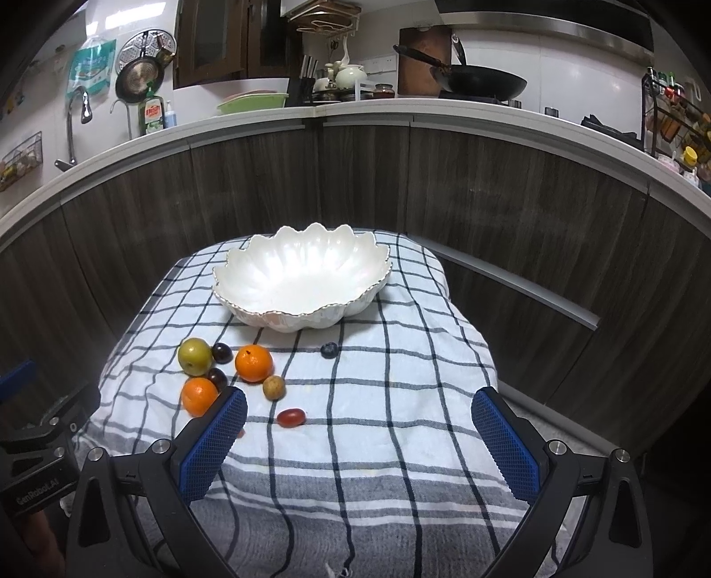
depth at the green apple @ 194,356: 11.3 inches
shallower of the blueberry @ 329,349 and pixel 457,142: the blueberry @ 329,349
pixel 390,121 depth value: 24.0 inches
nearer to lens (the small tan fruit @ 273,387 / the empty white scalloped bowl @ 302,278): the small tan fruit
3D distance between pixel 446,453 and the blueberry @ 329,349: 7.3 inches
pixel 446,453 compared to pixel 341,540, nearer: pixel 341,540
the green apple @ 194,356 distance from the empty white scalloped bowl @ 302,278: 9.7 inches
